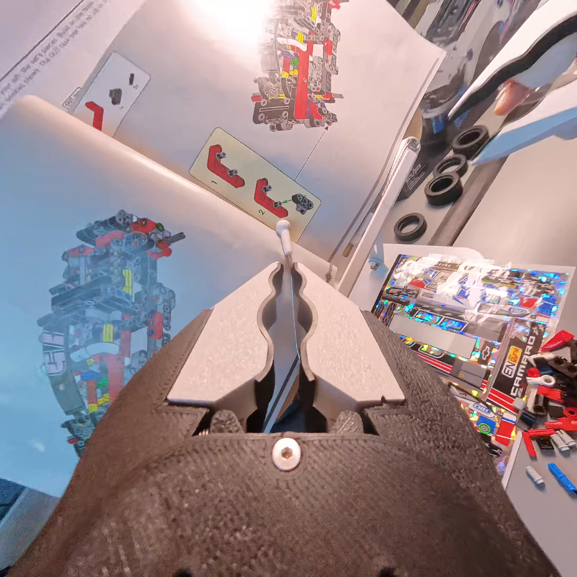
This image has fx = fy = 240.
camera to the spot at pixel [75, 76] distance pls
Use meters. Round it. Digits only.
0.15
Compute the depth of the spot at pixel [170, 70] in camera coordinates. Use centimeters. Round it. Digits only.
15
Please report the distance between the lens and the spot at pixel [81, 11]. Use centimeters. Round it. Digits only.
16
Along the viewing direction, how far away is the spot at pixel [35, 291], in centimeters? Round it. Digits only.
13
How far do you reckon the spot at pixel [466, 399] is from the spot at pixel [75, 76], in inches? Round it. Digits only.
15
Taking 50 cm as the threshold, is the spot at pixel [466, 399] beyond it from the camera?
No.
